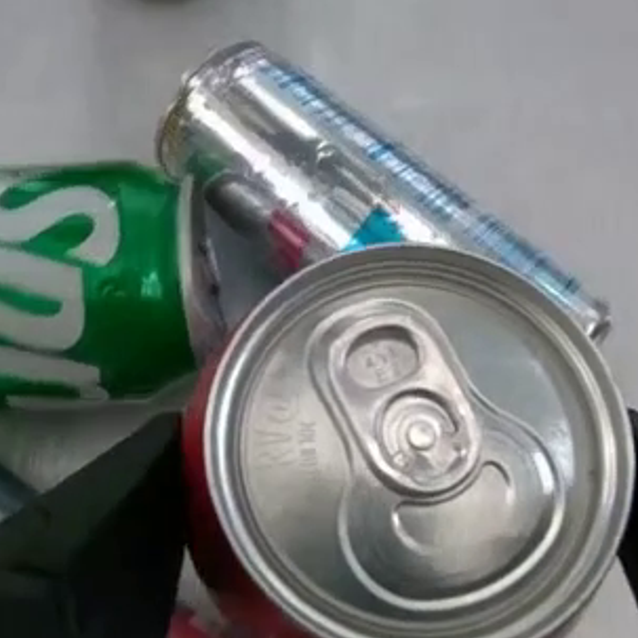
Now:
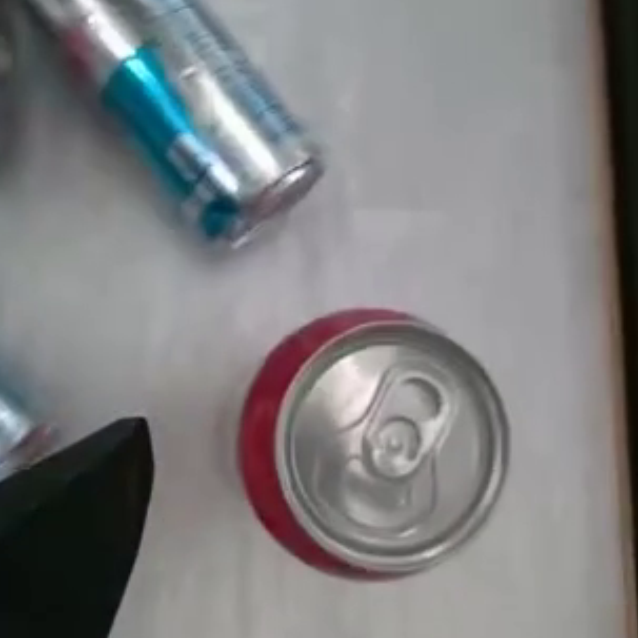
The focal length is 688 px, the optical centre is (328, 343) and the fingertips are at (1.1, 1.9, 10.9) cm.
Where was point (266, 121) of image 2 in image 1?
[541, 277]
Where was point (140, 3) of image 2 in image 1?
[357, 168]
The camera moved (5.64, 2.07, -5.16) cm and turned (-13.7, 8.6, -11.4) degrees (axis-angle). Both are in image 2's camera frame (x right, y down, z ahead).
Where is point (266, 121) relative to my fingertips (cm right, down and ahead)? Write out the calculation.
Same point in image 1: (541, 277)
Lens distortion: small
Without the rotation = (541, 277) rotated by (13.7, -8.6, 11.4) degrees = (465, 145)
Shift in x = 465 - 266 = 199 px
Pixels from centre = 465 - 328 = 137 px
Depth = (focal length * move right - pixels from centre * move ahead) / shift = (688 * 5.64 - 137 * (-5.16)) / 199 = (3880.32 - (-706.92)) / 199 = 4587.24 / 199 = 23.1 cm
Right of the camera = (x - centre x) * depth / focal length = (266 - 328) * 23.1 / 688 = -2.1 cm
Down from the camera = (y - centre y) * depth / focal length = (121 - 343) * 23.1 / 688 = -7.5 cm
From the fingertips = (right, down, depth) - fingertips = (-2.1, -7.5, 23.1) - (1.1, 1.9, 10.9) = (-3.2, -9.4, 12.2) cm
Between the fingers? no
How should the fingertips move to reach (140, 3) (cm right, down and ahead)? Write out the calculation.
Same point in image 1: (357, 168)
Lens distortion: small
Without the rotation = (357, 168) rotated by (13.7, -8.6, 11.4) degrees = (306, -22)
Shift in x = 306 - 140 = 166 px
Pixels from centre = 306 - 328 = -22 px
Depth = (focal length * move right - pixels from centre * move ahead) / shift = (688 * 5.64 - (-22) * (-5.16)) / 166 = (3880.32 - 113.52) / 166 = 3766.8 / 166 = 22.7 cm
Right of the camera = (x - centre x) * depth / focal length = (140 - 328) * 22.7 / 688 = -6.2 cm
Down from the camera = (y - centre y) * depth / focal length = (3 - 343) * 22.7 / 688 = -11.2 cm
From the fingertips = (right, down, depth) - fingertips = (-6.2, -11.2, 22.7) - (1.1, 1.9, 10.9) = (-7.3, -13.1, 11.8) cm
Between the fingers? no
